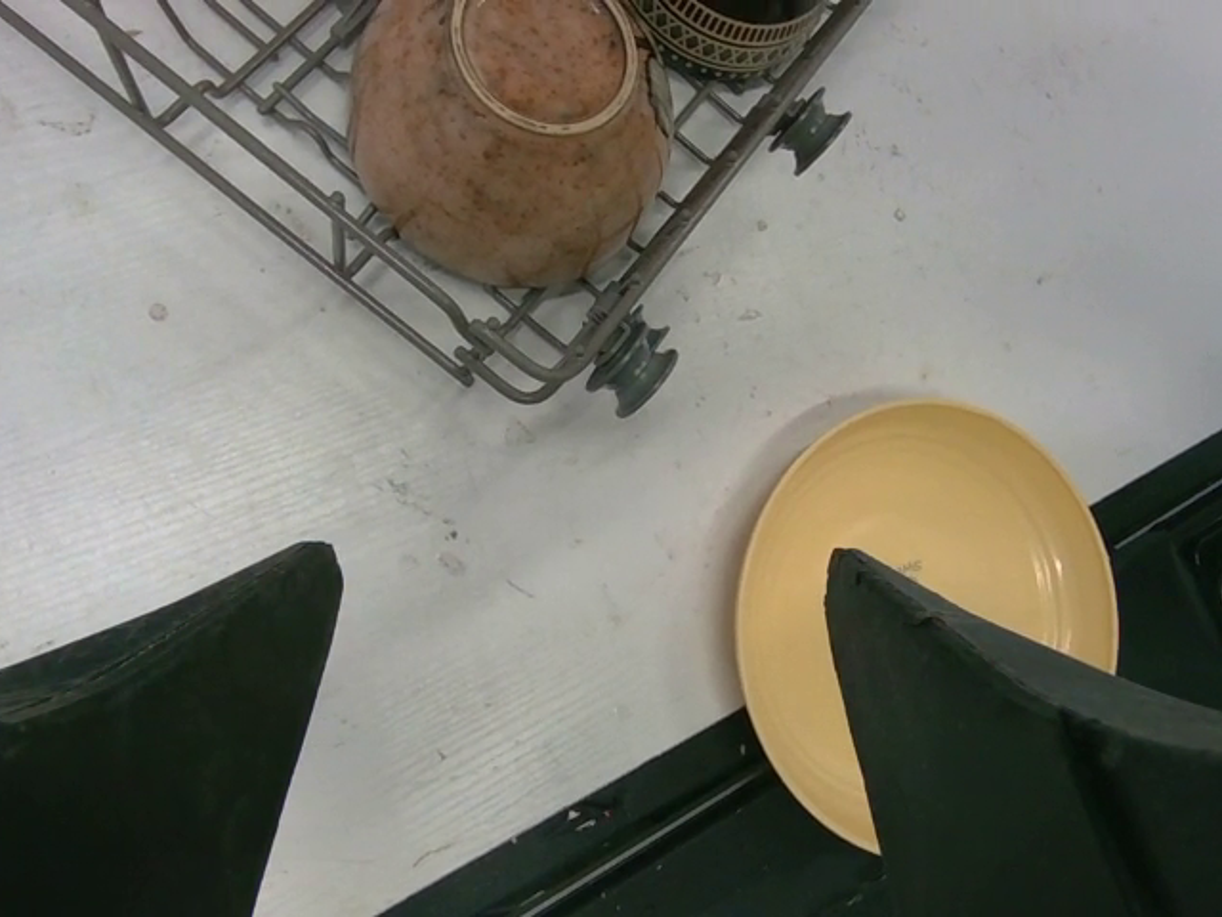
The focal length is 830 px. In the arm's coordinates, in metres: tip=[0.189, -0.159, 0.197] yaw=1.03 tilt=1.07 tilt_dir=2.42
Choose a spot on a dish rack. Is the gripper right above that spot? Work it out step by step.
Dish rack: at (514, 339)
Going straight down, the gripper lands at: (451, 579)
Gap right in the image ≈ 0.021 m
Gap up in the image ≈ 0.100 m
Image right, in the arm's axes = (cos(yaw), sin(yaw)) = (cos(1.03), sin(1.03)) = (0.515, 0.857)
Image up, in the arm's axes = (-sin(yaw), cos(yaw)) = (-0.857, 0.515)
Move = gap right × image right + gap up × image up = 0.021 × (0.515, 0.857) + 0.100 × (-0.857, 0.515) = (-0.075, 0.069) m
New position = tip + move = (0.189, -0.159) + (-0.075, 0.069) = (0.114, -0.090) m
Length of the move = √((-0.075)² + 0.069²) = 0.102 m
Lined up (within 0.02 m)? 0.102 ≥ 0.02, so no
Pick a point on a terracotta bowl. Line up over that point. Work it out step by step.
Terracotta bowl: at (508, 106)
Going straight down, the gripper lands at: (451, 579)
Gap right in the image ≈ 0.003 m
Gap up in the image ≈ 0.157 m
Image right, in the arm's axes = (cos(yaw), sin(yaw)) = (cos(1.03), sin(1.03)) = (0.515, 0.857)
Image up, in the arm's axes = (-sin(yaw), cos(yaw)) = (-0.857, 0.515)
Move = gap right × image right + gap up × image up = 0.003 × (0.515, 0.857) + 0.157 × (-0.857, 0.515) = (-0.133, 0.083) m
New position = tip + move = (0.189, -0.159) + (-0.133, 0.083) = (0.056, -0.076) m
Length of the move = √((-0.133)² + 0.083²) = 0.157 m
Lined up to begin with (within 0.02 m)? 0.157 ≥ 0.02, so no
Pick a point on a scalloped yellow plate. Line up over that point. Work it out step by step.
Scalloped yellow plate: at (925, 486)
Going straight down, the gripper lands at: (451, 579)
Gap right in the image ≈ 0.218 m
Gap up in the image ≈ 0.047 m
Image right, in the arm's axes = (cos(yaw), sin(yaw)) = (cos(1.03), sin(1.03)) = (0.515, 0.857)
Image up, in the arm's axes = (-sin(yaw), cos(yaw)) = (-0.857, 0.515)
Move = gap right × image right + gap up × image up = 0.218 × (0.515, 0.857) + 0.047 × (-0.857, 0.515) = (0.072, 0.211) m
New position = tip + move = (0.189, -0.159) + (0.072, 0.211) = (0.261, 0.052) m
Length of the move = √(0.072² + 0.211²) = 0.223 m
Lined up to begin with (within 0.02 m)? 0.223 ≥ 0.02, so no
